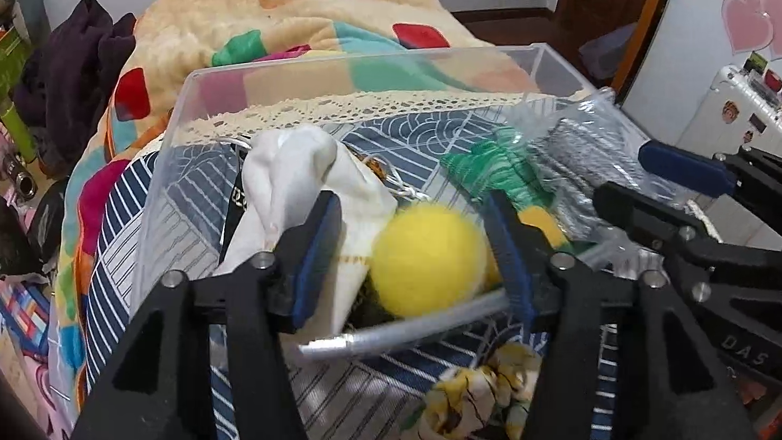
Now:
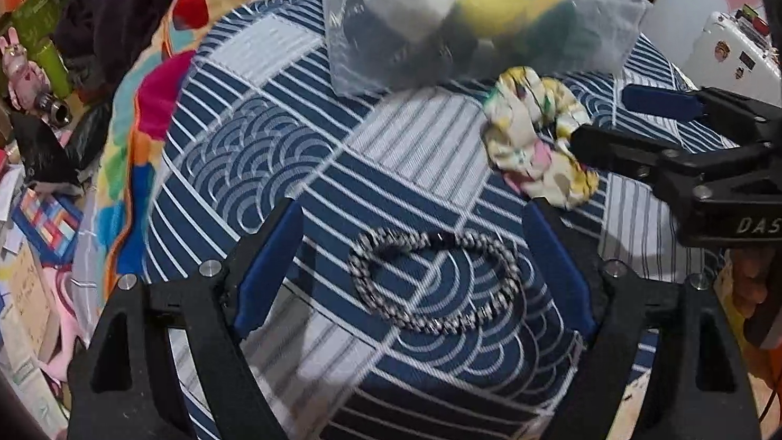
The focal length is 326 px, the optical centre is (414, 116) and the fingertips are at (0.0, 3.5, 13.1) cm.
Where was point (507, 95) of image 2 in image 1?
[426, 436]
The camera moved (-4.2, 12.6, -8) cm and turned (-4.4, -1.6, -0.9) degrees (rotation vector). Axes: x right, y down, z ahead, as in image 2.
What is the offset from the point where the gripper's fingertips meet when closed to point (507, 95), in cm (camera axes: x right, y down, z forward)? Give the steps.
Match in image 1: (426, 436)
Lens distortion: too large to triangulate
Depth ≈ 16.7 cm
Right of the camera = (x - centre x) · depth / focal length = (507 - 414) · 16.7 / 326 = 4.8 cm
Down from the camera = (y - centre y) · depth / focal length = (95 - 116) · 16.7 / 326 = -1.1 cm
From the fingertips = (right, down, depth) - fingertips = (4.8, -1.1, 16.7) - (0.0, 3.5, 13.1) = (4.8, -4.6, 3.6) cm
If I closed now, would that point be between the fingertips? no
